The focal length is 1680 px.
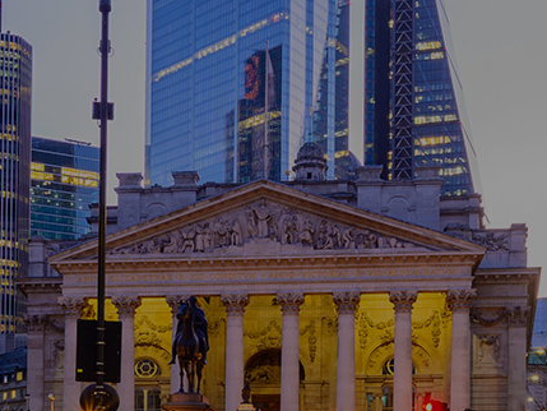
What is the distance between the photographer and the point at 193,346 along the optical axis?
5391 centimetres

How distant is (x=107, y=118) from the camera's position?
102 feet

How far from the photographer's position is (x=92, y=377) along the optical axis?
29633 mm

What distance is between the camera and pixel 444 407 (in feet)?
174
